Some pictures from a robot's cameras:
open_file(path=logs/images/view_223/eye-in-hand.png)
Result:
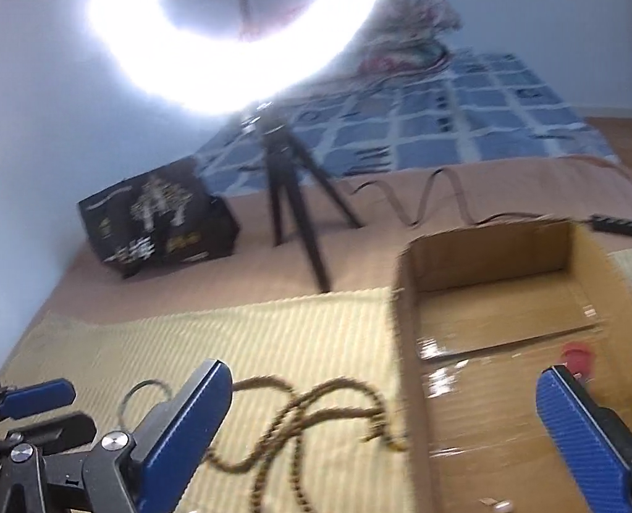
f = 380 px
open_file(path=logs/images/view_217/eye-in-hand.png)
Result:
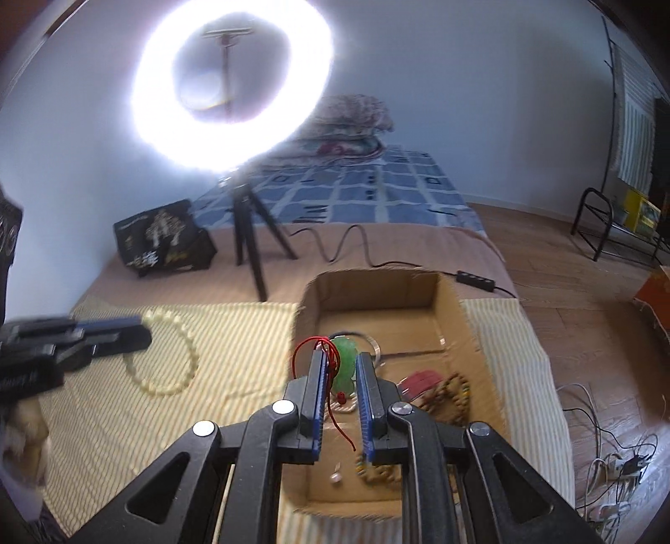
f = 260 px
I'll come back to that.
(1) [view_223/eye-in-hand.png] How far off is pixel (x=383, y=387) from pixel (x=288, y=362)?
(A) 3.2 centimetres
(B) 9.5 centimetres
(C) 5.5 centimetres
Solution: B
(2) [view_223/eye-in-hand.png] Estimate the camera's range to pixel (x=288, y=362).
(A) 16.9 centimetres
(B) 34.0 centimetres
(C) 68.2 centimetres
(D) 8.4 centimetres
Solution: B
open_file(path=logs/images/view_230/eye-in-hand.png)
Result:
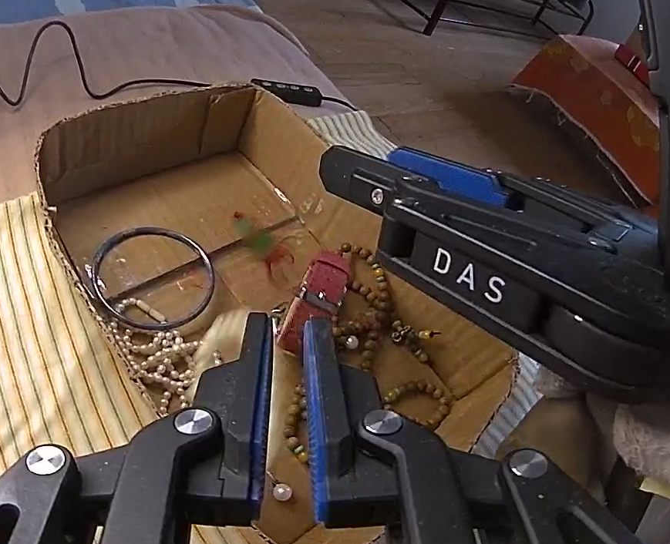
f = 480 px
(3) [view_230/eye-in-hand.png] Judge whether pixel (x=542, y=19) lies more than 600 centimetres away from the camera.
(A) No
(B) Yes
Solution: A
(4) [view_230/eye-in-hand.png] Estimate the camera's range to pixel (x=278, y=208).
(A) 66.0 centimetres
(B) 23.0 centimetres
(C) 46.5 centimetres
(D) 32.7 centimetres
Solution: D
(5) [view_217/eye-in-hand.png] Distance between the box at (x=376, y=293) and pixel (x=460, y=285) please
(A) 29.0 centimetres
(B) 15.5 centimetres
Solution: B
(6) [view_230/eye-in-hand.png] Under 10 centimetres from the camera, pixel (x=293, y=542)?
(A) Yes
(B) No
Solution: B
